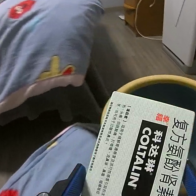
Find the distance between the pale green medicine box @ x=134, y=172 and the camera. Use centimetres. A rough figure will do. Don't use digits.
nine centimetres
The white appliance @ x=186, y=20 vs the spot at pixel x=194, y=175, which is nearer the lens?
the spot at pixel x=194, y=175
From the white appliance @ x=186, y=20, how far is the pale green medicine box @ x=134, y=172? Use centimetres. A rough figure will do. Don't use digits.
eighty-two centimetres
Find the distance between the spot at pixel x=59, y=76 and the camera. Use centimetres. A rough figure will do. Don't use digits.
twenty-six centimetres
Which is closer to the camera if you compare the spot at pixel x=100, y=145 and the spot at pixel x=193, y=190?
the spot at pixel x=193, y=190
